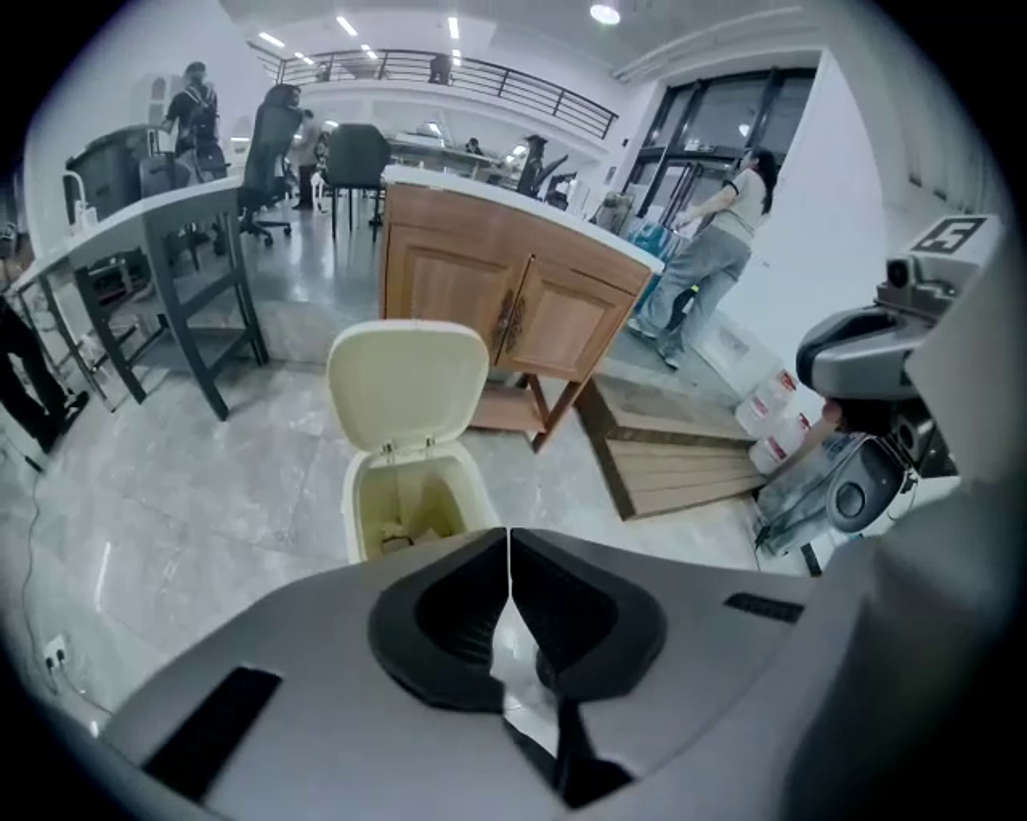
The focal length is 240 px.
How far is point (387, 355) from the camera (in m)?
0.225
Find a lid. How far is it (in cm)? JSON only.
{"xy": [405, 380], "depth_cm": 26.6}
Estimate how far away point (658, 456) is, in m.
1.055
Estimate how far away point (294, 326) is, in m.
0.782
